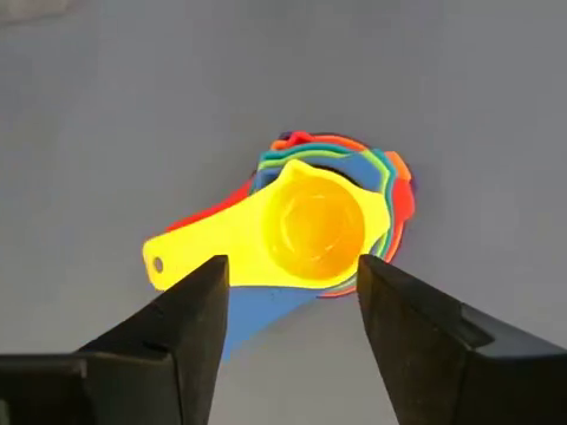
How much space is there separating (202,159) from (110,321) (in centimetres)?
14.5

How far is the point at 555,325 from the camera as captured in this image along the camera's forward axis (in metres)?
0.20

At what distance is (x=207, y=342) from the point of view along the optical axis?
0.08 m

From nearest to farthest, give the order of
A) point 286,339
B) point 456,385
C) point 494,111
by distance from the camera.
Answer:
point 456,385 < point 494,111 < point 286,339

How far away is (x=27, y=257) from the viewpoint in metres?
0.33

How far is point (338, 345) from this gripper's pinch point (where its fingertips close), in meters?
0.14

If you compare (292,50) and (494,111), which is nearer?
(494,111)

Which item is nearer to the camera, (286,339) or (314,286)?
(314,286)

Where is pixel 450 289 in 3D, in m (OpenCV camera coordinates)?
(0.093, 0.043, 0.219)

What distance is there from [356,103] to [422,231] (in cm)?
8.8

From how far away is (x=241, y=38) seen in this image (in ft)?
0.89

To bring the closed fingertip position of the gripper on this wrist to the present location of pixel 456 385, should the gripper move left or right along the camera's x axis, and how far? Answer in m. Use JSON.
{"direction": "right", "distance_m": 0.024}

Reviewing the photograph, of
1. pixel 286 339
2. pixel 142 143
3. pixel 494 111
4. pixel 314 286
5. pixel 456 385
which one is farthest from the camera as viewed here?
pixel 142 143

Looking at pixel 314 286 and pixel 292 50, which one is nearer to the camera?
pixel 314 286

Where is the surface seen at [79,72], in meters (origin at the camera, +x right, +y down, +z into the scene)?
(-0.172, -0.118, 0.318)

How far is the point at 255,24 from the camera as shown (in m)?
0.27

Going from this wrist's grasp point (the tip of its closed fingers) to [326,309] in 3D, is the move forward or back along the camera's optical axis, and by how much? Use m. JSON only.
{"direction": "forward", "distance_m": 0.131}

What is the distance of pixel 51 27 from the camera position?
1.084 ft

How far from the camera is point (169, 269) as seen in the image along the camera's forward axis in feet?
0.62

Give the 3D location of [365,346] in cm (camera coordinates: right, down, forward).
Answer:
(4.8, 8.0, 23.1)

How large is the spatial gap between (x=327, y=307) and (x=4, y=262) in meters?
0.29

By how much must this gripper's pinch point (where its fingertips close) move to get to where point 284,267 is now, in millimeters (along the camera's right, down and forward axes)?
(-5, 4, 58)

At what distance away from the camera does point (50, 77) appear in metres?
0.33

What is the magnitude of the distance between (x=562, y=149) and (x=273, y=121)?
0.16 m

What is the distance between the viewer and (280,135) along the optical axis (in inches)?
10.11

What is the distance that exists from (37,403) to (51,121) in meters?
0.35

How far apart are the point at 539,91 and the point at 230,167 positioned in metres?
0.18
